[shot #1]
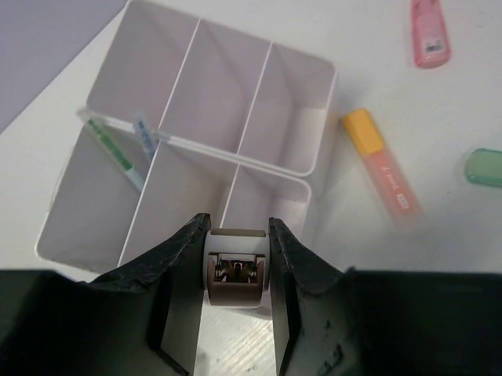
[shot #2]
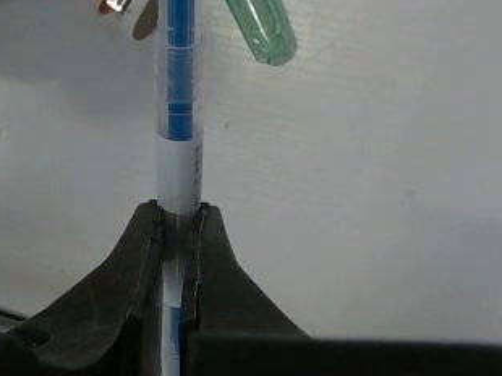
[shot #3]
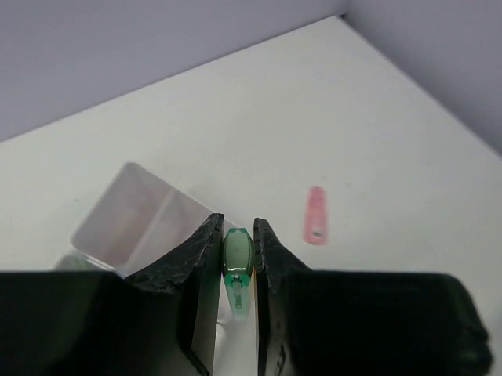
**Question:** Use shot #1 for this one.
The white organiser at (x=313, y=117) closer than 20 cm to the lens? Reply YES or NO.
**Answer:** NO

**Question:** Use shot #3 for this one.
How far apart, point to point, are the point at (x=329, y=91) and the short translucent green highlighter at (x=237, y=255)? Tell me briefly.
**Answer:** Around 50 cm.

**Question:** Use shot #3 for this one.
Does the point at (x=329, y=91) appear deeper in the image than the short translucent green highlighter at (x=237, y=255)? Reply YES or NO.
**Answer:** YES

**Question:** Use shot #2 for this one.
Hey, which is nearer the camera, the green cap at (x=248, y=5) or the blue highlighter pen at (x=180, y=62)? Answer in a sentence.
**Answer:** Pretty sure it's the blue highlighter pen.

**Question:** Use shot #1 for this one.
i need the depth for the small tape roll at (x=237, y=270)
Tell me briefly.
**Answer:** About 12 cm.

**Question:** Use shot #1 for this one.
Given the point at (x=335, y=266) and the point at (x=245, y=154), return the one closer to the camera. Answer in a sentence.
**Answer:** The point at (x=245, y=154) is closer.

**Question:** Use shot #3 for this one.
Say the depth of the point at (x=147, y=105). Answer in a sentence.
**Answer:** The point at (x=147, y=105) sits about 50 cm away.

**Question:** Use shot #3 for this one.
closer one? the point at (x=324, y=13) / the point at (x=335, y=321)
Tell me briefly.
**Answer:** The point at (x=335, y=321), it seems.

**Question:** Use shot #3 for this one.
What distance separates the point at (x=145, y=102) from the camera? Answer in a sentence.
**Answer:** That's 50 cm.

